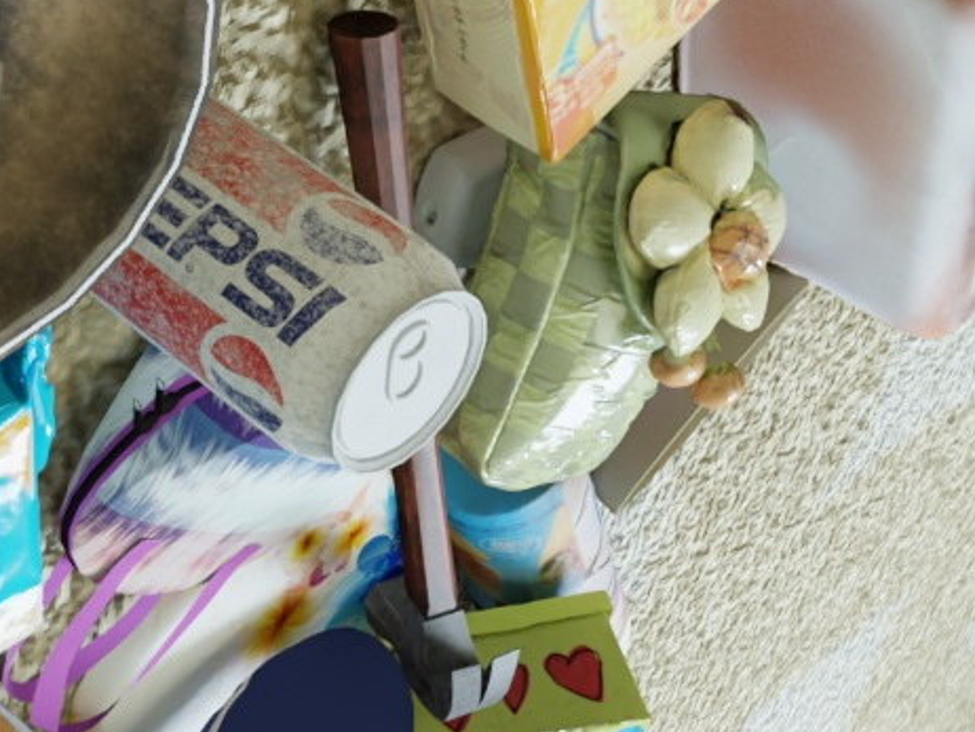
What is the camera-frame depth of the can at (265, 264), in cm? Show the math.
Edge pixels: (150, 212), (455, 411)
Real size across the view ≈ 11.7 cm
Size in pixels = √((455 − 150)² + (411 − 212)²) = 364 px
Focal length ≈ 1940 px
Distance from the camera = focal length × real size ÷ size in pixels = 1940 × 11.7 ÷ 364 = 62.4 cm
